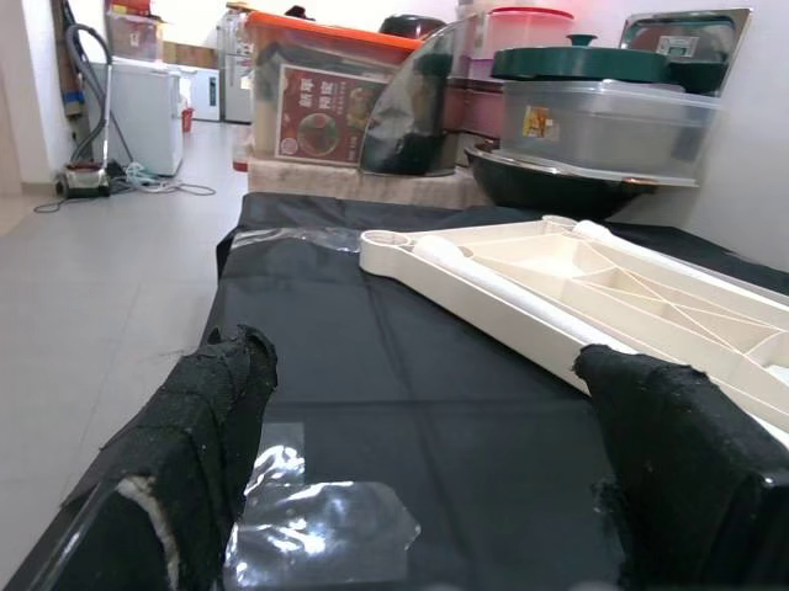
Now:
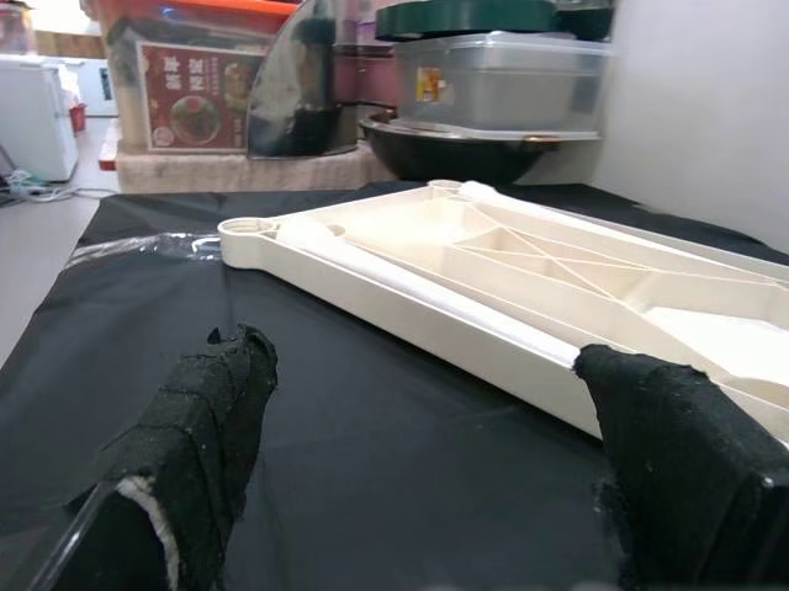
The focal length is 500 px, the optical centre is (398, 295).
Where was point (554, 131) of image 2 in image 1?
[653, 175]
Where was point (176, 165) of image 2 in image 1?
[297, 172]
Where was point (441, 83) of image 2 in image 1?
[549, 121]
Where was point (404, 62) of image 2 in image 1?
[514, 99]
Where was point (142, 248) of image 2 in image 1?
[295, 238]
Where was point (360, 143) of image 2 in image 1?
[458, 168]
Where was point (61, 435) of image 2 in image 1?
hidden
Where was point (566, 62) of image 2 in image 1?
[673, 112]
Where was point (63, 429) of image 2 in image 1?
hidden
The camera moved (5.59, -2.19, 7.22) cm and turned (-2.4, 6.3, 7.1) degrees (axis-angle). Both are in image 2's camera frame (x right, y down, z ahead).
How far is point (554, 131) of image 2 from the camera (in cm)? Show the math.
Match in image 1: (653, 175)
Lens distortion: small
Corrected for the turn = (653, 175) rotated by (2.4, -6.3, -7.1) degrees = (573, 132)
Parallax in x = 573 − 554 = 19 px
Pixels from centre = 573 − 398 = 175 px
Depth = (focal length × move right − pixels from centre × move ahead) / parallax = (500 × 5.59 − 175 × 7.22) / 19 = (2795 − 1263.5) / 19 = 1531.5 / 19 = 80.6 cm
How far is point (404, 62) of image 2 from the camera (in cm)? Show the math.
Match in image 1: (514, 99)
Lens distortion: small
Corrected for the turn = (514, 99) rotated by (2.4, -6.3, -7.1) degrees = (433, 68)
Parallax in x = 433 − 404 = 29 px
Pixels from centre = 433 − 398 = 35 px
Depth = (focal length × move right − pixels from centre × move ahead) / parallax = (500 × 5.59 − 35 × 7.22) / 29 = (2795 − 252.7) / 29 = 2542.3 / 29 = 87.7 cm
